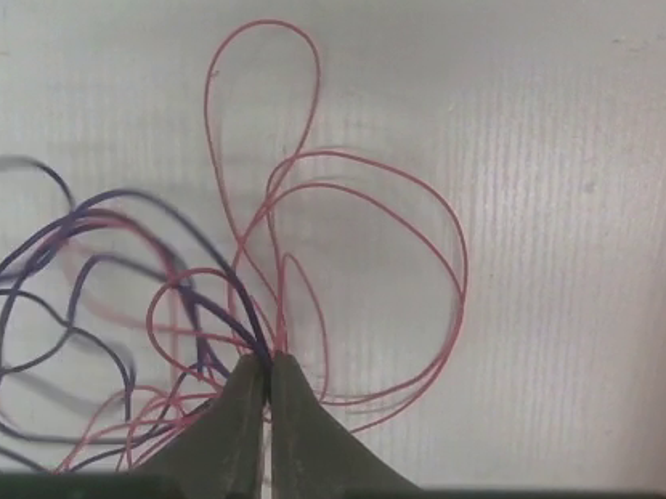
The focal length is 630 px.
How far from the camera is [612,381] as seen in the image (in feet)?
0.778

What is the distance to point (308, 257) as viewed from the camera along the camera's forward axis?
0.239 m

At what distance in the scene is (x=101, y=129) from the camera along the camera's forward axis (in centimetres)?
24.0

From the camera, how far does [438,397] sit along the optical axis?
242 mm

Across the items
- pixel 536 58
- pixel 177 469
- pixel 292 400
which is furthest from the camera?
pixel 536 58

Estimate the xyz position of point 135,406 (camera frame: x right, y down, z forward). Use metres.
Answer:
(-0.083, 0.066, 0.253)

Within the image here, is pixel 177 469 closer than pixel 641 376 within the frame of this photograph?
Yes

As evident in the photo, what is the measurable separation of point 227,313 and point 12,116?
0.383 feet

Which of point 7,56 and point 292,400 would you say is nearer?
point 292,400

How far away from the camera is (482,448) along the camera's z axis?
244 mm

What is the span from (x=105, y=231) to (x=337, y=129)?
0.100 meters

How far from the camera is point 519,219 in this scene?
0.758 feet

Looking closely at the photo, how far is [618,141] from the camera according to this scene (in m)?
0.226

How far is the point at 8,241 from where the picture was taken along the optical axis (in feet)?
0.818

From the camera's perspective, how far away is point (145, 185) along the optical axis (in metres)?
0.241

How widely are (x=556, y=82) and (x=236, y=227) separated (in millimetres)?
123

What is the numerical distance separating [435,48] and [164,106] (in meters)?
0.101

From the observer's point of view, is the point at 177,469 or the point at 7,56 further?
the point at 7,56

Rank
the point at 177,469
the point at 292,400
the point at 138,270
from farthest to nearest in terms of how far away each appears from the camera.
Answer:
the point at 138,270, the point at 292,400, the point at 177,469

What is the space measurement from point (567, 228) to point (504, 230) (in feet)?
0.070

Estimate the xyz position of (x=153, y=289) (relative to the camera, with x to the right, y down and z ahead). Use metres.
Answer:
(-0.073, 0.016, 0.247)

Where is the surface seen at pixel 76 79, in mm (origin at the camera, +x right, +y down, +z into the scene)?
(-99, -66, 238)
